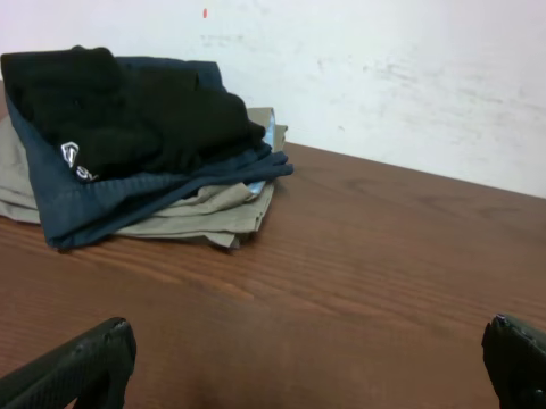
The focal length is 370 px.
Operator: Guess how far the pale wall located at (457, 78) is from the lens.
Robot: 20.1 inches
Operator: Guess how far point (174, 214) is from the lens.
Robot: 14.2 inches
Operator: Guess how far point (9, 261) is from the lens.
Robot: 12.6 inches
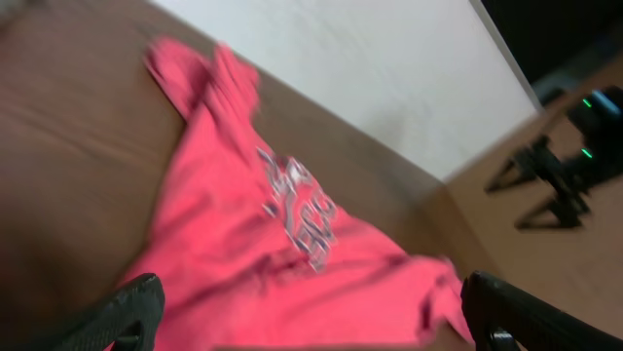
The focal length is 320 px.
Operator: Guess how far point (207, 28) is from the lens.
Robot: 20.6 inches
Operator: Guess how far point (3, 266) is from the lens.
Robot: 6.8 inches
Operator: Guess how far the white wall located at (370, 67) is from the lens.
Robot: 26.1 inches
